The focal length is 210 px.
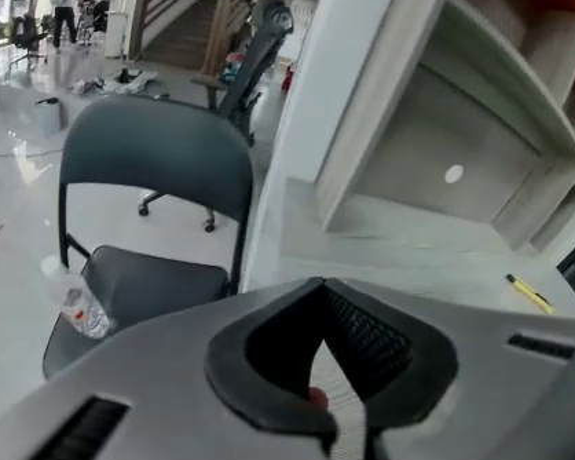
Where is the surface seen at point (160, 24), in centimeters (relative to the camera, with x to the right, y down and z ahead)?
(-239.2, -325.8, 222.5)

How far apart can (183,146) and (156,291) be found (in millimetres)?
359

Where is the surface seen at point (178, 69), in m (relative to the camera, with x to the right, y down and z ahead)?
(-1.808, -2.326, 2.463)

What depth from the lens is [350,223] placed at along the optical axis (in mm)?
342

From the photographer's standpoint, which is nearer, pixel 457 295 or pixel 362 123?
pixel 362 123

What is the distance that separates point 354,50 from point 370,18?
5.7cm

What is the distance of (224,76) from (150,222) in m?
2.32

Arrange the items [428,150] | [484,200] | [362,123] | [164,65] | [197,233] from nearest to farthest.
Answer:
[362,123], [428,150], [484,200], [197,233], [164,65]

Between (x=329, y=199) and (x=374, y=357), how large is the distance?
25.6 centimetres

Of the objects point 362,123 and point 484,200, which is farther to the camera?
point 484,200

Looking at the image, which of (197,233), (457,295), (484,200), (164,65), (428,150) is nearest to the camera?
(457,295)

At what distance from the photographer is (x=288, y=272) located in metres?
0.25

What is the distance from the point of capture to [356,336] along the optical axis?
81 millimetres

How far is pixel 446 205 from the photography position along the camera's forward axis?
1.473 feet

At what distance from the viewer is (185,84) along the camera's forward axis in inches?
80.92

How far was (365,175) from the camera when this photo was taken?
1.278 feet

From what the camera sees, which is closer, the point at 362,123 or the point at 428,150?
the point at 362,123

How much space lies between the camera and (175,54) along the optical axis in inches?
95.41

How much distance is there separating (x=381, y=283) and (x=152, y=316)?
0.49m

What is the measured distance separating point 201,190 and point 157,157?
0.11 metres

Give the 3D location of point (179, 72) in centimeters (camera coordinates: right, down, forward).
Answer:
(-170.3, -218.6, 237.6)

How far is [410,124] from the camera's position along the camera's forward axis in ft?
1.00

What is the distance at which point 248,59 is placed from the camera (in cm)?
63.5
